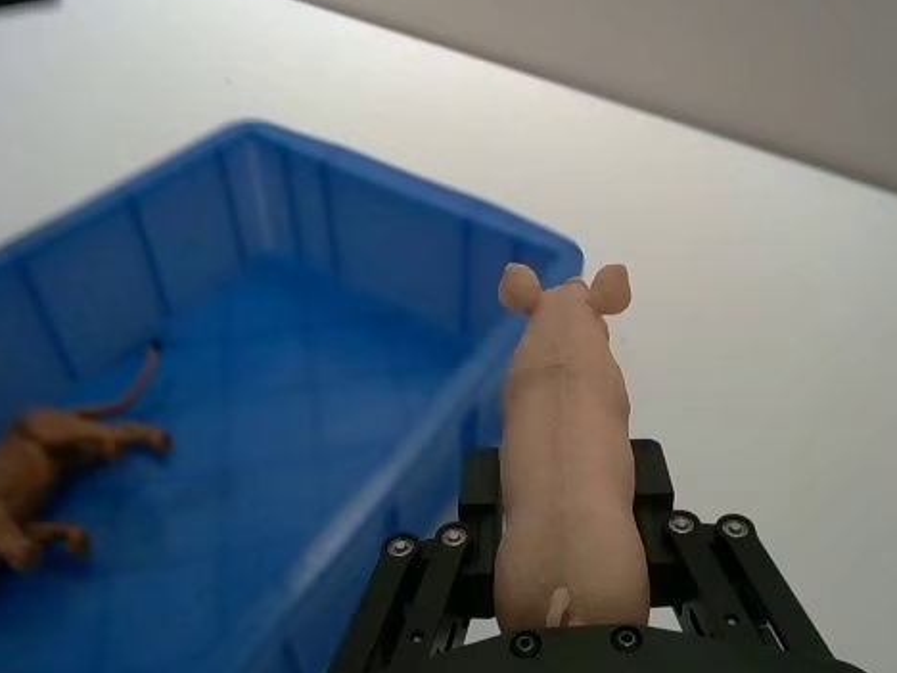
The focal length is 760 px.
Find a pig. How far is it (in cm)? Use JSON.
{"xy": [572, 558], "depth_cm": 13.1}
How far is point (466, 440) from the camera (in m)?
0.27
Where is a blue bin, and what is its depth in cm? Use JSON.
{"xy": [311, 284], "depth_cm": 36.3}
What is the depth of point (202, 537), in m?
0.26
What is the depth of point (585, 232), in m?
0.42
